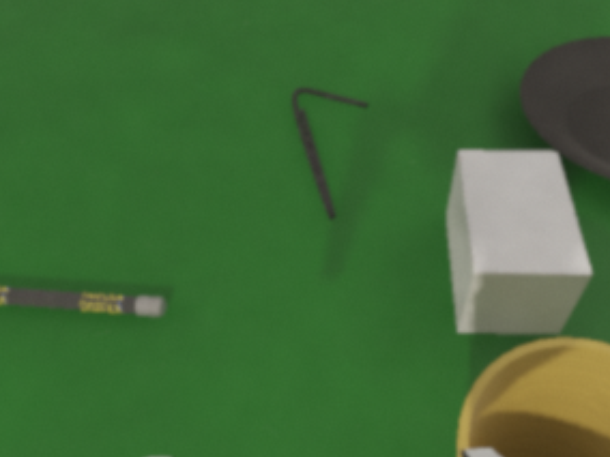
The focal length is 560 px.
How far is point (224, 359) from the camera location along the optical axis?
28.8cm

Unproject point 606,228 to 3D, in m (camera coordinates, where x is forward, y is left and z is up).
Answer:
(0.324, -0.183, 0.000)

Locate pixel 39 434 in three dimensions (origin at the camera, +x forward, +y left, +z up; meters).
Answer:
(0.270, 0.122, -0.097)

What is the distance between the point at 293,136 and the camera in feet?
1.307

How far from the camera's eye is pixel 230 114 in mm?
418

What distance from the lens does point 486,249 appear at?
253 mm

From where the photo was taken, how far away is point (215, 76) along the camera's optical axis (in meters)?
0.450

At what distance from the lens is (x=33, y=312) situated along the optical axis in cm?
31.7

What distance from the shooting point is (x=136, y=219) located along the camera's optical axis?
0.356 m

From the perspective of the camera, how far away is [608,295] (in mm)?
293
